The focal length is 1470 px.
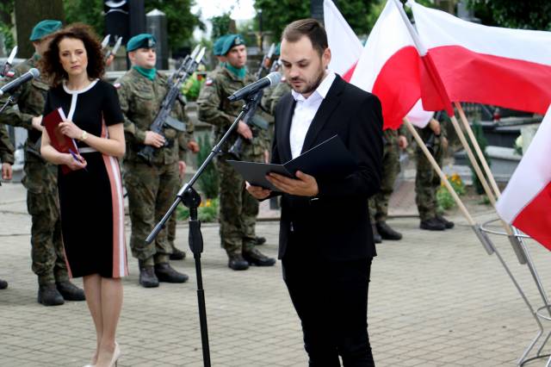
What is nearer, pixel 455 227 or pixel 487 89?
pixel 487 89

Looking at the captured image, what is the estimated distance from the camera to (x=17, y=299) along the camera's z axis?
12.1m

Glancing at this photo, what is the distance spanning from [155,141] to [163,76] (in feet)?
3.18

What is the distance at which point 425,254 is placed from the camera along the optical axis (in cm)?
1450

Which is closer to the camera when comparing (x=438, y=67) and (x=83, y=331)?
(x=438, y=67)

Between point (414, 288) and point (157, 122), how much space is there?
2634mm

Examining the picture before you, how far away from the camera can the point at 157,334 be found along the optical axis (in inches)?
406

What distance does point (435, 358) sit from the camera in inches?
363

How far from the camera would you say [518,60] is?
8691 millimetres

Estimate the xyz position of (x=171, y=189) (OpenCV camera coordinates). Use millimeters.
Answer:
(-921, 57, 13079)

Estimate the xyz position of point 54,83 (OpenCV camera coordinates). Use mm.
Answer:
(-1400, -630, 9335)

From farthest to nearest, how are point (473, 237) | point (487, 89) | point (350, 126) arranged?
point (473, 237) → point (487, 89) → point (350, 126)

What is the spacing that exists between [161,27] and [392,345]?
15.9m

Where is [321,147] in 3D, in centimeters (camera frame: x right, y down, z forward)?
(19, -15, 621)

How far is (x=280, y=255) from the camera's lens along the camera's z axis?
6.94 metres

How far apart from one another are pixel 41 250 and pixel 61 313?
650mm

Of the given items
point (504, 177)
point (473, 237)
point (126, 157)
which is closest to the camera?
point (126, 157)

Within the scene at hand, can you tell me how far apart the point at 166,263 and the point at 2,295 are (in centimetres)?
154

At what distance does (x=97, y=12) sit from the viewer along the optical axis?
6442cm

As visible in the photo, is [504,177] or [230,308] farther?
[504,177]

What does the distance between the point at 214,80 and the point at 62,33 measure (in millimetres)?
4534

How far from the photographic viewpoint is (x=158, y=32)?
24.9m

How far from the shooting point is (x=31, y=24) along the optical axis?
1719cm
